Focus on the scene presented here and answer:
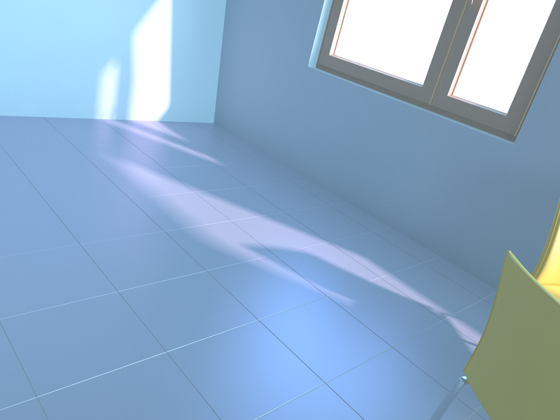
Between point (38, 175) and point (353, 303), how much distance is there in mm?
1689

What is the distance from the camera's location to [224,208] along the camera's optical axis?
2629 millimetres

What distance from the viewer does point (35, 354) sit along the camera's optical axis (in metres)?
1.41

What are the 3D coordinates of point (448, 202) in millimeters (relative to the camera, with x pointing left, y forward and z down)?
(-922, 2658, -40)

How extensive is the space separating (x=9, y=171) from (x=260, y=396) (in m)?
1.77

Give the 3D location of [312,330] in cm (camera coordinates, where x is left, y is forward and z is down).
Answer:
(-12, 184, 45)

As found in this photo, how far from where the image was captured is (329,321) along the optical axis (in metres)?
1.91

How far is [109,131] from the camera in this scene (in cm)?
332

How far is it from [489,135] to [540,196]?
1.27ft

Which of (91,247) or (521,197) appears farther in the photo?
(521,197)

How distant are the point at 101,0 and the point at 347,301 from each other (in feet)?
8.43

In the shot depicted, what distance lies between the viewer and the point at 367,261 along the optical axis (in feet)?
8.09

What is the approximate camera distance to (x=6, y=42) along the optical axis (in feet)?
9.65

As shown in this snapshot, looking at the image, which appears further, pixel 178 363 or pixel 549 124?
pixel 549 124

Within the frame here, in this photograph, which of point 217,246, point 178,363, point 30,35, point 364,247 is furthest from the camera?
point 30,35

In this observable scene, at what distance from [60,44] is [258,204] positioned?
1.69 m

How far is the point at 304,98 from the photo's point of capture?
335 cm

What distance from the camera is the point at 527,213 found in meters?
2.36

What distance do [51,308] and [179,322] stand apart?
42 cm

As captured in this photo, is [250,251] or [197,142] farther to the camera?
[197,142]

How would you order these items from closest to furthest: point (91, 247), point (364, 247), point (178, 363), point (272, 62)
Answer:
point (178, 363) < point (91, 247) < point (364, 247) < point (272, 62)

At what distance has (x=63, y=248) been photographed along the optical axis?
1.93 m

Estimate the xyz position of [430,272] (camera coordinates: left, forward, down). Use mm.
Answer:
(-780, 2520, 323)
